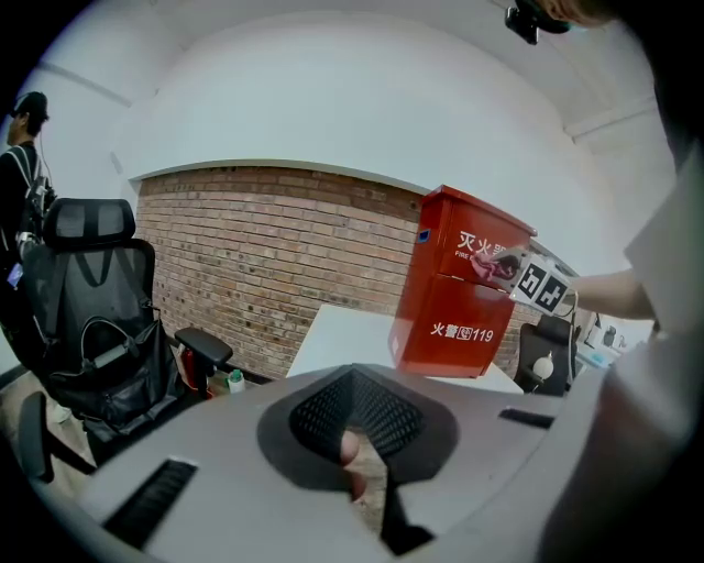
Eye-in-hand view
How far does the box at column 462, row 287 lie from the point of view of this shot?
Roughly 392 mm
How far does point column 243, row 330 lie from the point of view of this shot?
Roughly 976 mm
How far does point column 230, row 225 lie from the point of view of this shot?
Roughly 848 mm
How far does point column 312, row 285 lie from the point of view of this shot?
Roughly 912 mm
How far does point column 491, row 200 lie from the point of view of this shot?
Roughly 682 mm
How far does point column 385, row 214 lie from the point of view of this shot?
Roughly 839 mm
